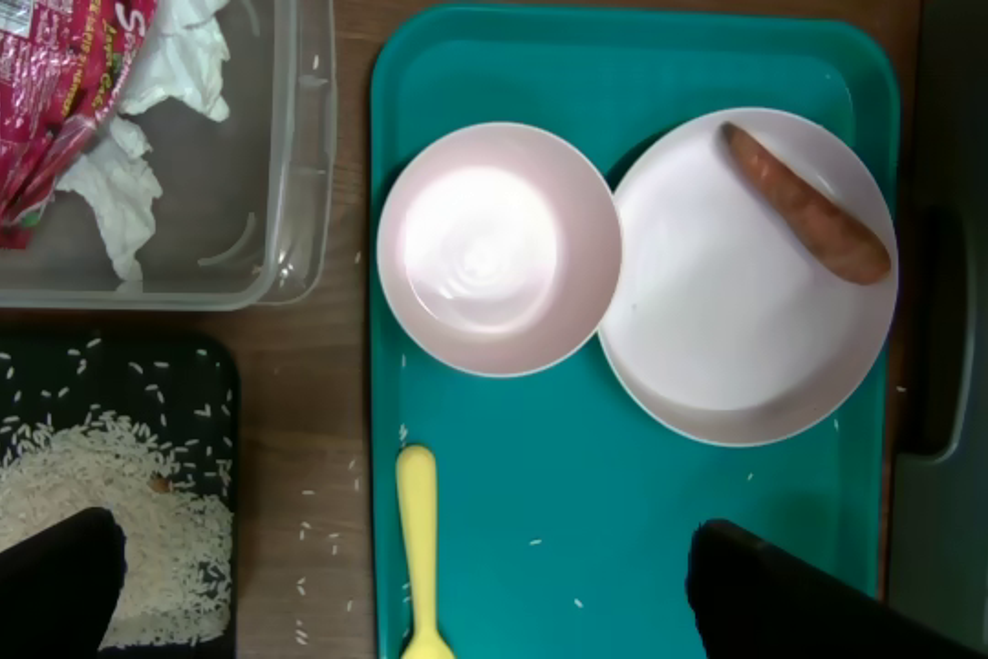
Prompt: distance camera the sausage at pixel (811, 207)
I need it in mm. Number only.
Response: 322

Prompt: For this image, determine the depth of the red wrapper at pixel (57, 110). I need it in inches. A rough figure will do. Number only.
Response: 10

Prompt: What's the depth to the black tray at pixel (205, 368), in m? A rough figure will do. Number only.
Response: 0.31

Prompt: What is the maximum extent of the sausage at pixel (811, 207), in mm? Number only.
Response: 108

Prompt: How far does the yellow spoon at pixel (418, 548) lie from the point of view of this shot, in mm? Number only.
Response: 324

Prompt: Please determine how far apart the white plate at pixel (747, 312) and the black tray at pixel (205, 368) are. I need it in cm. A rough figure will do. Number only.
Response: 31

